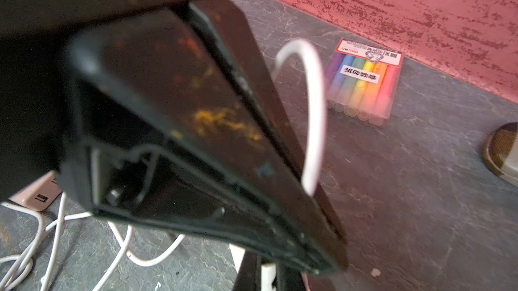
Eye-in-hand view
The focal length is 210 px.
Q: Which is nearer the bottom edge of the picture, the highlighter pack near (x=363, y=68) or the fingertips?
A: The fingertips.
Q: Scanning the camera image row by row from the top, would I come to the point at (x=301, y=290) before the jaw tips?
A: No.
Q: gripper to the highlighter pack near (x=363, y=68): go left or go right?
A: Right.
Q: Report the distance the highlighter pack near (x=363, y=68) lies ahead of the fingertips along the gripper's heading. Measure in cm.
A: 24.2 centimeters.
